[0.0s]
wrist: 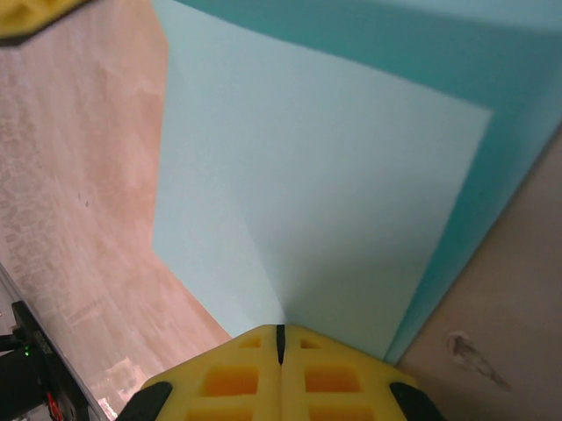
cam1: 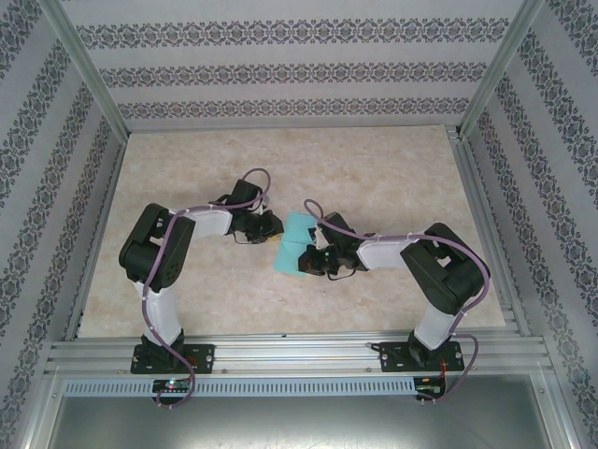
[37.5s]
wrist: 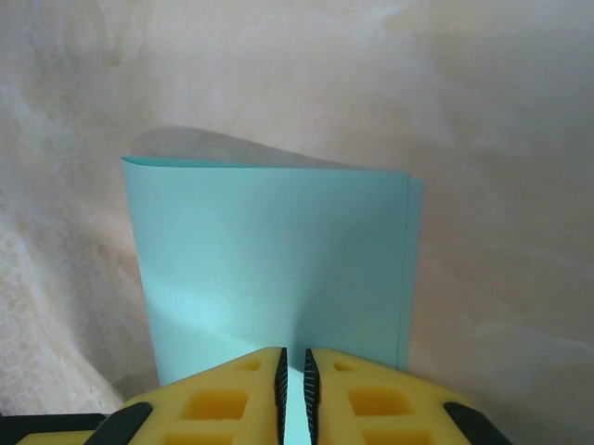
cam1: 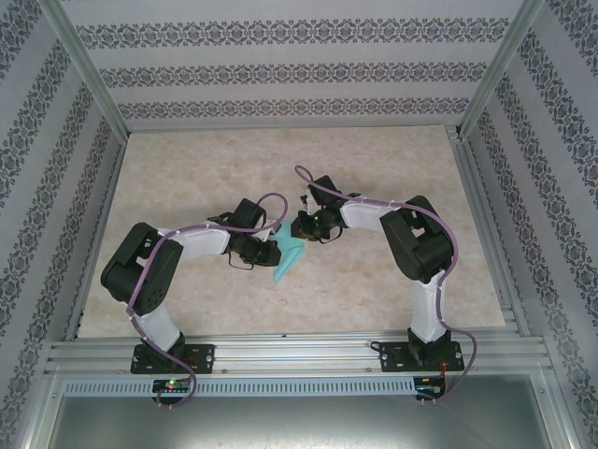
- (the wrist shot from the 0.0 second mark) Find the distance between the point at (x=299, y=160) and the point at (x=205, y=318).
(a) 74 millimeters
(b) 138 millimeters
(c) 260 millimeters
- (a)
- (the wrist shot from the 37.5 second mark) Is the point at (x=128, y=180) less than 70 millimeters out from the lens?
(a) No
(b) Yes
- (a)
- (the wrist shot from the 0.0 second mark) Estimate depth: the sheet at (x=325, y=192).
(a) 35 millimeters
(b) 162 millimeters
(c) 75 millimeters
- (c)
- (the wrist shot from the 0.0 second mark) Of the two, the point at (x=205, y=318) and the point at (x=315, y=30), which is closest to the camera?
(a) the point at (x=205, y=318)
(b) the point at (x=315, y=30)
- (b)
